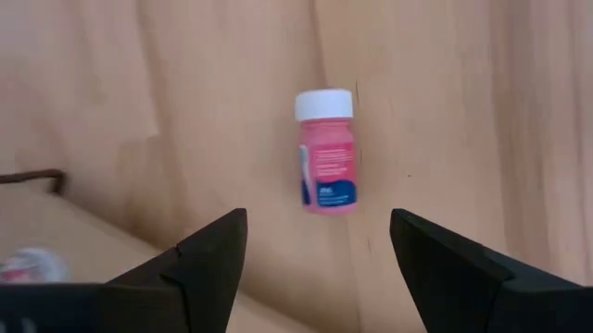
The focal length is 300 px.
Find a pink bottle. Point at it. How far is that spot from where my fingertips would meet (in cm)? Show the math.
Where the fingertips would meet: pixel (323, 220), depth ≈ 10.9 cm
Pink bottle: pixel (321, 105), depth ≈ 18.7 cm
Forward = object depth − fingertip depth = 18.7 − 10.9 = 7.8 cm
Right of the fingertips ≈ 0.7 cm
Down from the fingertips ≈ -5.8 cm
Straight-line distance = √(forward² + right² + down²) = √(7.8² + 0.7² + (-5.8)²) = 9.7 cm
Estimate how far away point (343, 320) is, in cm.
24.2
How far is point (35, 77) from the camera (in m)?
0.262
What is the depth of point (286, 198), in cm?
23.9
